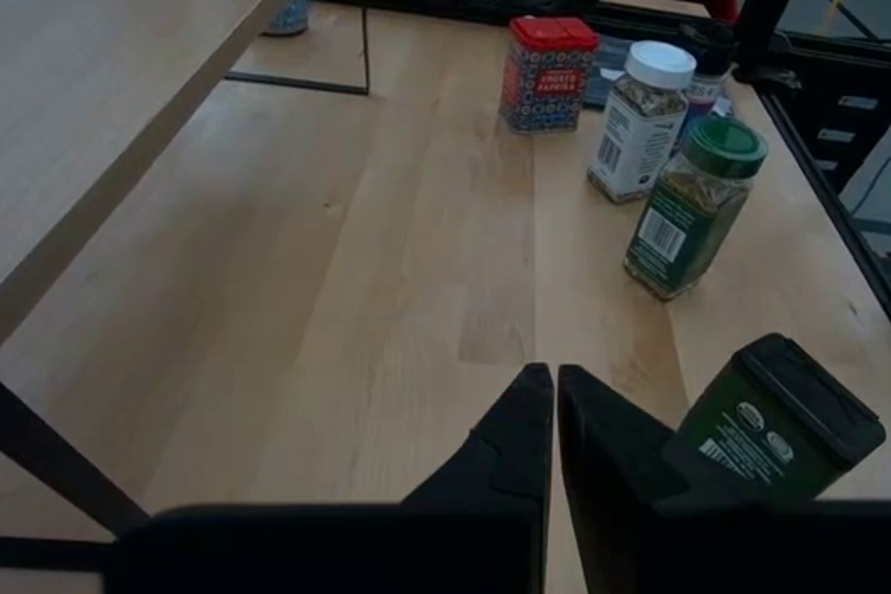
For a grab at the centre of this view, which way would the grab be too far relative to the green-lidded jar located at <701, 187>, right or left?

Left

Swiping the green-lidded jar located at <701, 187> toward the gripper: left or right, from the camera's view?

Left

